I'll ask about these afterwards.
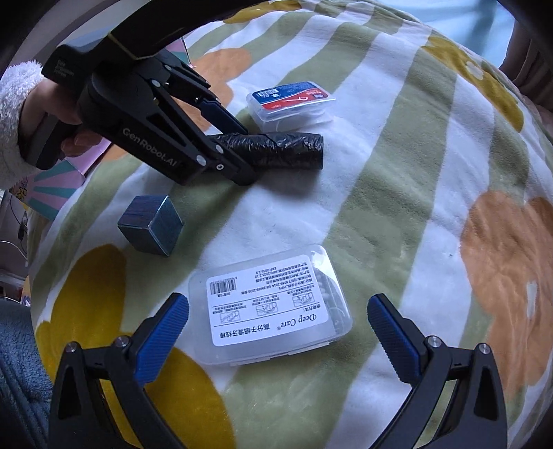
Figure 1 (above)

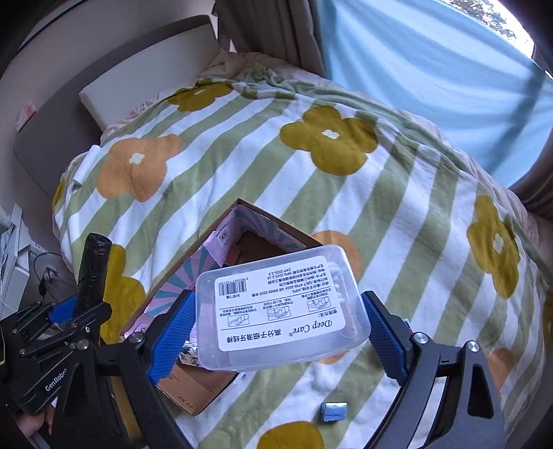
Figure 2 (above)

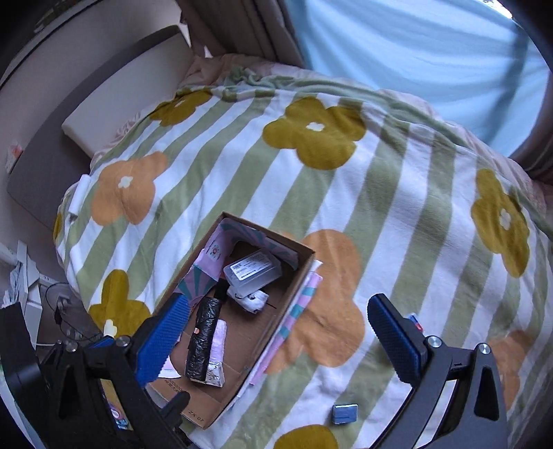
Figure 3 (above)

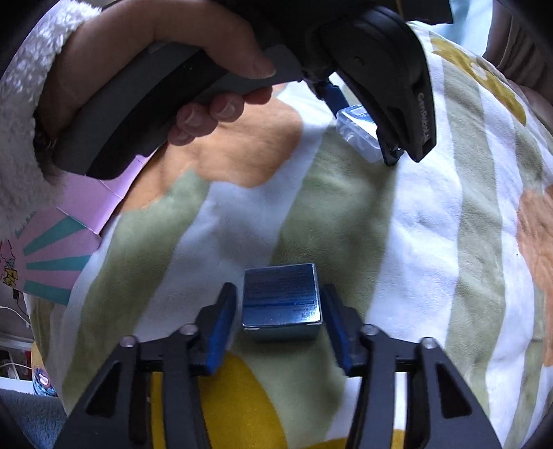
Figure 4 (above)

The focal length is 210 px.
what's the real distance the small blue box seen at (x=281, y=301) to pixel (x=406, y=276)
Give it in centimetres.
~9.0 cm
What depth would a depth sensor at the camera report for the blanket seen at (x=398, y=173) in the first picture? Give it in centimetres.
Close to 16.0 cm.
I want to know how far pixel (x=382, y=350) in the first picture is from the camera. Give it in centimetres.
That's 11.6 cm.
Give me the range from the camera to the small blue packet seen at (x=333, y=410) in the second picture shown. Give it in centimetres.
25.0 cm, roughly.
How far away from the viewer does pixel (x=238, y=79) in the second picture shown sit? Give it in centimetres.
Close to 71.7 cm.
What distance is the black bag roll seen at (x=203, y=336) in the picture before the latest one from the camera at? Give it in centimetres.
30.2 cm.
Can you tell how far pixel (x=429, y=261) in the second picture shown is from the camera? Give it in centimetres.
Estimated at 36.4 cm.
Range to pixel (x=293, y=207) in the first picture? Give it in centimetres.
Close to 16.0 cm.
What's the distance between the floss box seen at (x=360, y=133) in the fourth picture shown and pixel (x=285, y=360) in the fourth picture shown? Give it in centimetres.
About 16.9 cm apart.
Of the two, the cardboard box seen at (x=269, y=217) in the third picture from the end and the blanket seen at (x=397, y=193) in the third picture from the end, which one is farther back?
Probably the blanket.
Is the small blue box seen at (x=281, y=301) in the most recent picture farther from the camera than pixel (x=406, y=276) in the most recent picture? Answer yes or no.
No
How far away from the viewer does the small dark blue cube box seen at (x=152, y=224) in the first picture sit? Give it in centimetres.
I'd estimate 13.2 cm.
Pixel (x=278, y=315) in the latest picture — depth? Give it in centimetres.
About 9.4 cm from the camera.
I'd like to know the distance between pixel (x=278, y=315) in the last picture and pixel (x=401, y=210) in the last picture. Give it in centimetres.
I get 11.9 cm.
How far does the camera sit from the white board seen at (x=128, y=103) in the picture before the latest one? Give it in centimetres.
Estimated at 55.6 cm.
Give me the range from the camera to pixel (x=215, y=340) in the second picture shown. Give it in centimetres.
9.4 cm.
